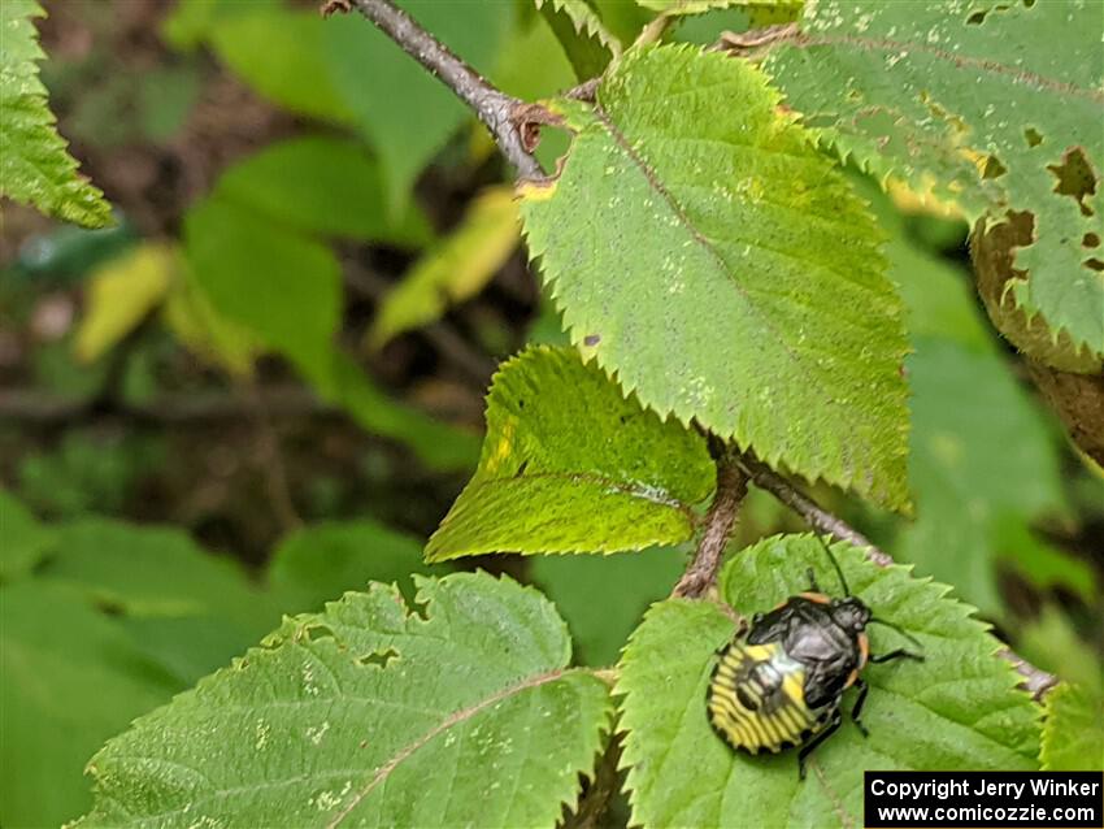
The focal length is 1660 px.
How long is the toothed leaf at 727,269 physically? Give it in inches.

1.1 inches

For a two-finger grasp, how wide is the insect shell at 795,673? Give it in inches.

0.3 inches

Would you mind estimating how wide the toothed leaf at 727,269 is? Give it in inches.

0.7 inches

